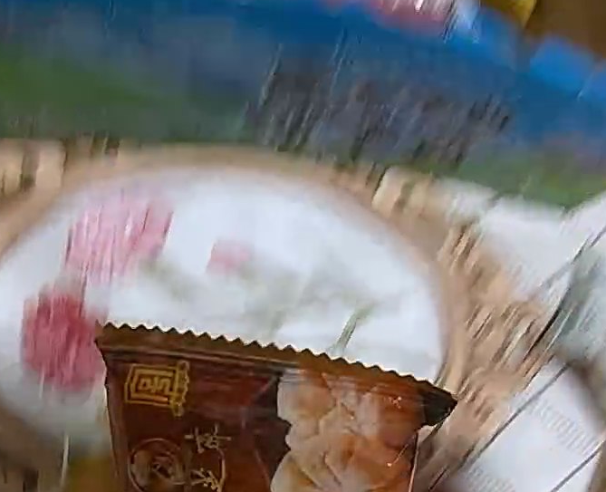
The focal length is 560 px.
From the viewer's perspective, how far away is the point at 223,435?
3.71 inches

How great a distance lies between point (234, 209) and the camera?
0.834 ft

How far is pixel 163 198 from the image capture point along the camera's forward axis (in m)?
0.245

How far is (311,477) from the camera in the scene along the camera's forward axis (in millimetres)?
94

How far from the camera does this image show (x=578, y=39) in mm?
304
